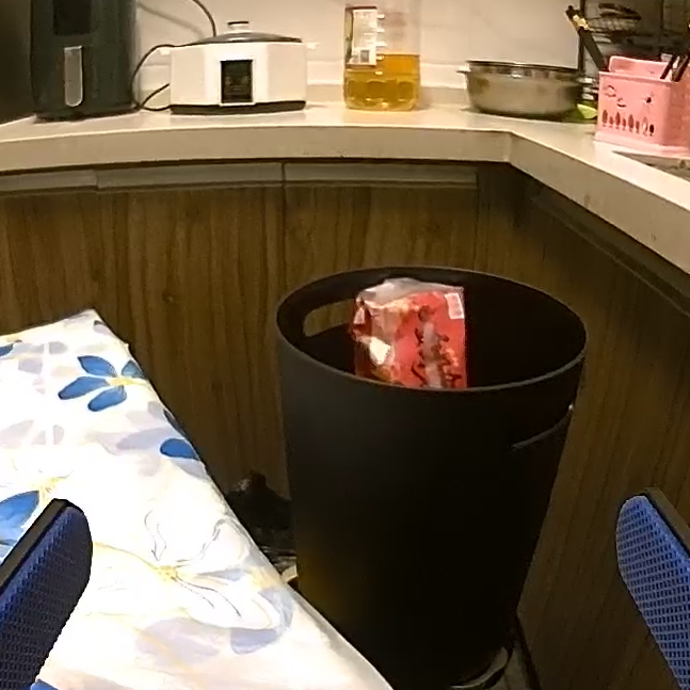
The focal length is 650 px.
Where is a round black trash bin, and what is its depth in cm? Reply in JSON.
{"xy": [418, 494], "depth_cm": 39.2}
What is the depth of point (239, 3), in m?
1.33
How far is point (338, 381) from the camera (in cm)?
37.4
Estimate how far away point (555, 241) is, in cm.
81.8
